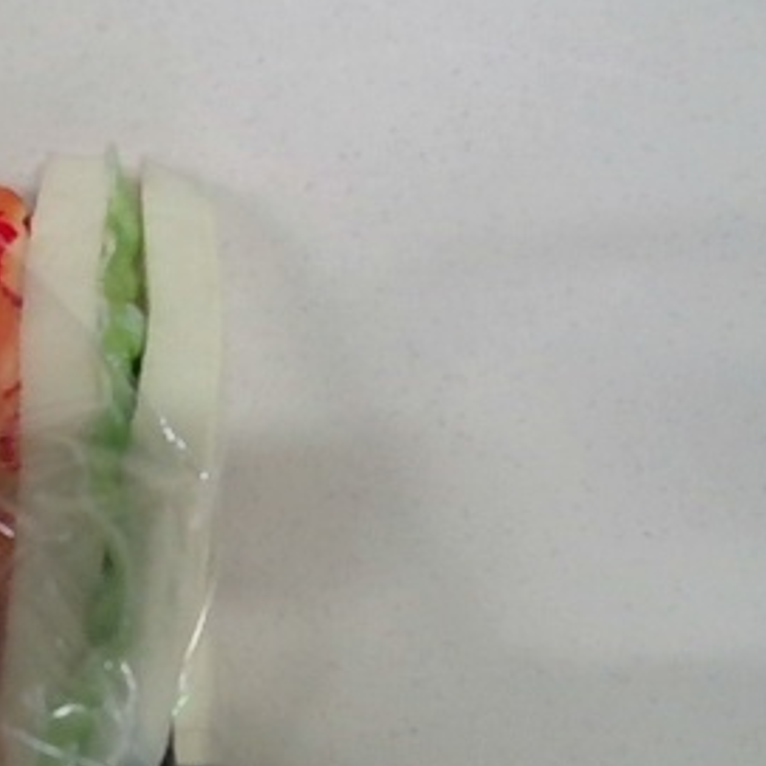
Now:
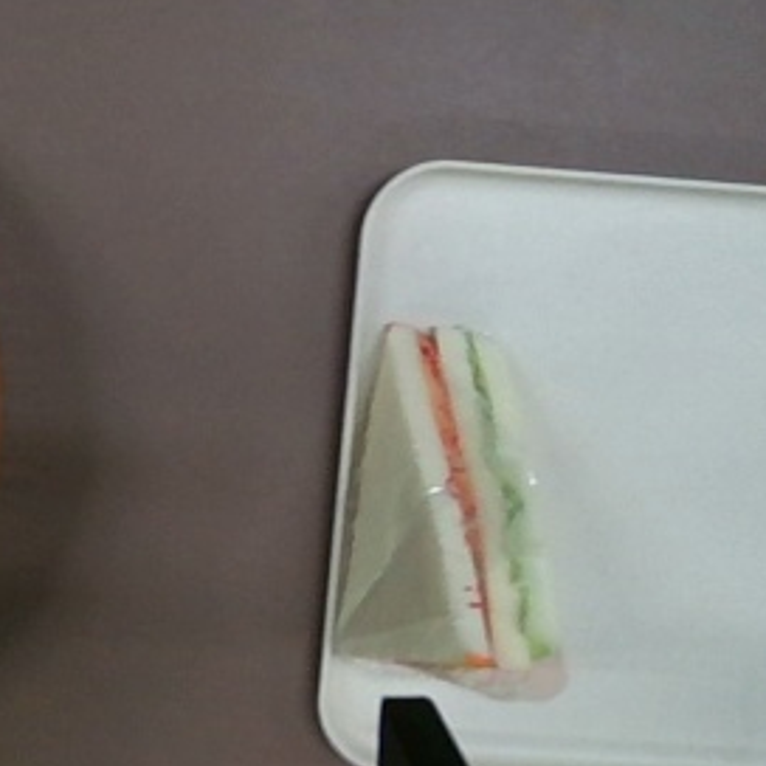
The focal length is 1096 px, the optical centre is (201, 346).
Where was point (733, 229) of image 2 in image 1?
out of view
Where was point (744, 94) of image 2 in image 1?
out of view
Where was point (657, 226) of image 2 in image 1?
out of view
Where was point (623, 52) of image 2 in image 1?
out of view
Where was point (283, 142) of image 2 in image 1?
out of view
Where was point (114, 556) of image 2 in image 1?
out of view
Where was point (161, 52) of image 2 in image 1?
out of view
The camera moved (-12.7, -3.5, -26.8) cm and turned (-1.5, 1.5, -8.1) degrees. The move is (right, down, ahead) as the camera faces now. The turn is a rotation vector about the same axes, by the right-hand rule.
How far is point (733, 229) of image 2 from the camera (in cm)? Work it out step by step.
Match in image 1: out of view, so can't triangulate
Estimated depth: about 45.7 cm
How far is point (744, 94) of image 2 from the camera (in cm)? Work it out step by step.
Match in image 1: out of view, so can't triangulate
Estimated depth: about 45.2 cm
